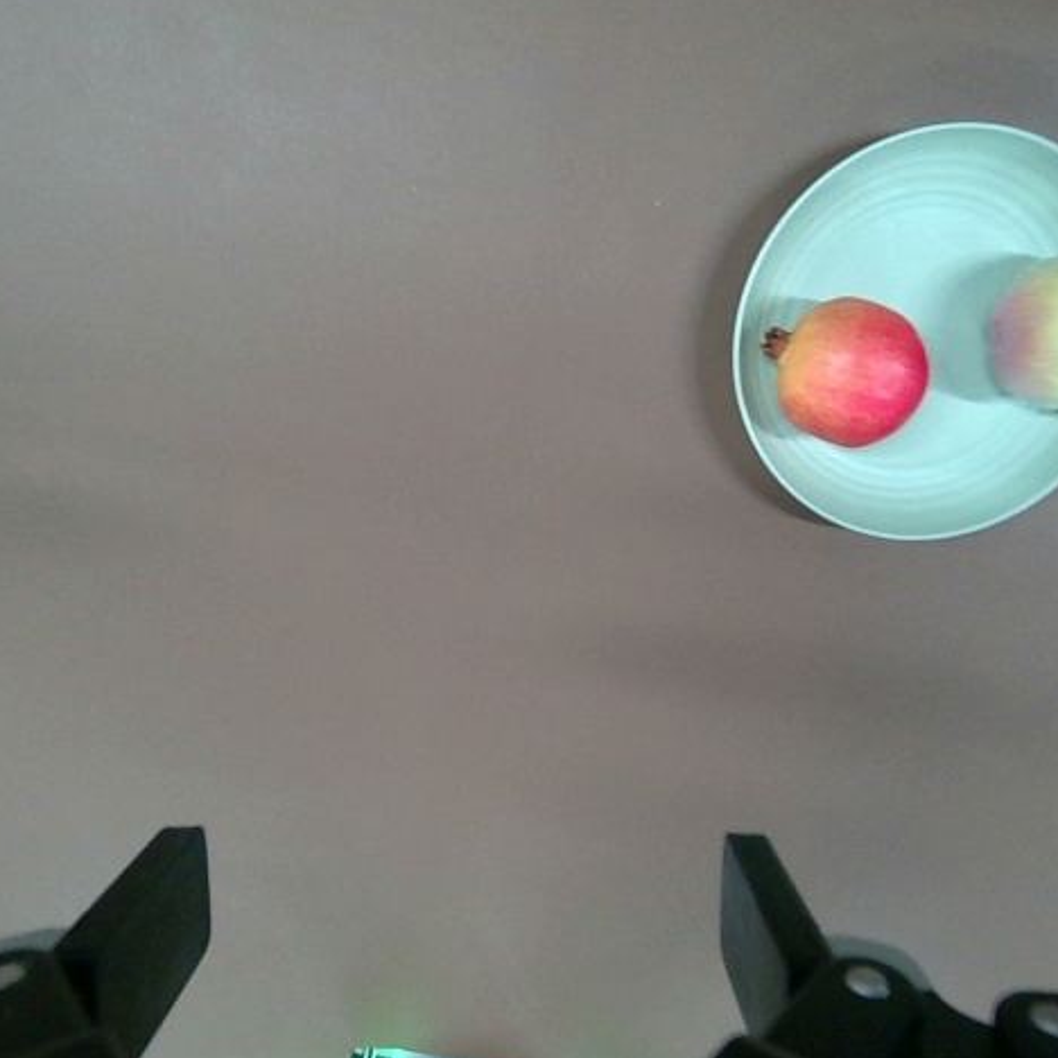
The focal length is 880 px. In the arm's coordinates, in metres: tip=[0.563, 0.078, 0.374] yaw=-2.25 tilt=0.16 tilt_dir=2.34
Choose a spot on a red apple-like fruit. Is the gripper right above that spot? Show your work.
Red apple-like fruit: pixel (853, 362)
Where the gripper would land: (517, 461)
Error right in the picture ~ 0.170 m
Error up in the picture ~ 0.063 m
Picture right, in the arm's axes = (cos(yaw), sin(yaw)) = (cos(-2.25), sin(-2.25)) = (-0.628, -0.778)
Picture up, in the arm's axes = (-sin(yaw), cos(yaw)) = (0.778, -0.628)
Move = error right * picture right + error up * picture up = 0.170 * (-0.628, -0.778) + 0.063 * (0.778, -0.628) = (-0.058, -0.172) m
Target = tip + move = (0.563, 0.078) + (-0.058, -0.172) = (0.505, -0.094) m
Length of the move = sqrt((-0.058)**2 + (-0.172)**2) = 0.182 m
Lined up (within 0.02 m)? 0.182 >= 0.02, so no
